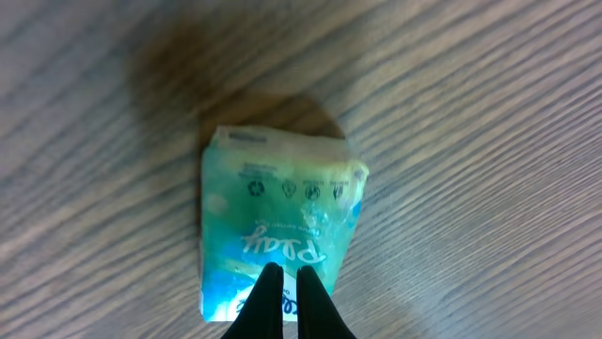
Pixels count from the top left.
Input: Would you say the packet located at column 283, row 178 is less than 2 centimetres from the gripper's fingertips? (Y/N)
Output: N
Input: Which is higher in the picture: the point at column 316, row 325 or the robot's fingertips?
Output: the robot's fingertips
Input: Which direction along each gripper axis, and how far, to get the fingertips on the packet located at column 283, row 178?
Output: 0.5 centimetres to the left / 2.8 centimetres up / 1.5 centimetres forward
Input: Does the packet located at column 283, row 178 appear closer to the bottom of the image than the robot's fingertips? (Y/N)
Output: N
